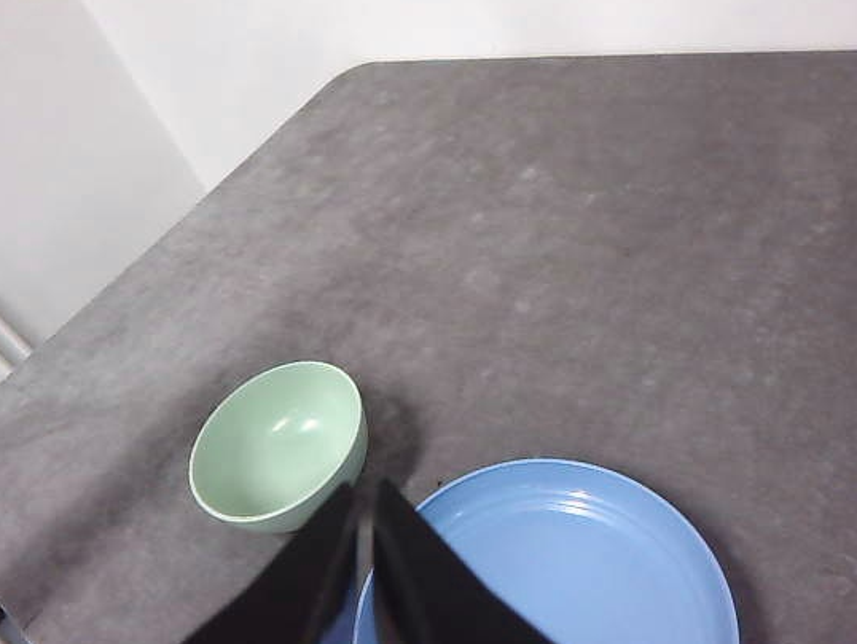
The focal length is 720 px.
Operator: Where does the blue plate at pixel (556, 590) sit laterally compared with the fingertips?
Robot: right by 11.0 cm
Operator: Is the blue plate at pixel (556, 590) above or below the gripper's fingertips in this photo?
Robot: below
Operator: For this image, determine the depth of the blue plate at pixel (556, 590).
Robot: 40.7 cm
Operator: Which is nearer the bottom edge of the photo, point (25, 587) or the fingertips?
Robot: point (25, 587)
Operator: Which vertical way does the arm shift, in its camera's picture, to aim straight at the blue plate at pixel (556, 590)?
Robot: down
